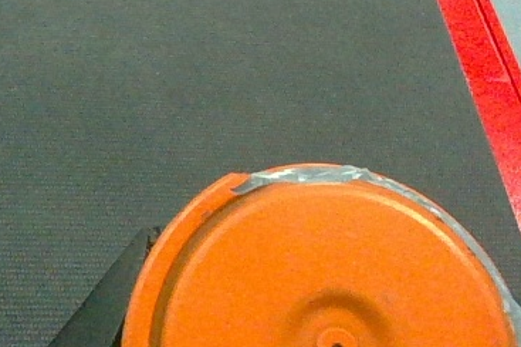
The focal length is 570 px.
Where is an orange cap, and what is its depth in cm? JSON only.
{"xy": [315, 309], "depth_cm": 6.4}
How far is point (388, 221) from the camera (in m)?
0.066
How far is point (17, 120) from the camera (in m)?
0.279
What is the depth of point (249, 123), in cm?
28.9
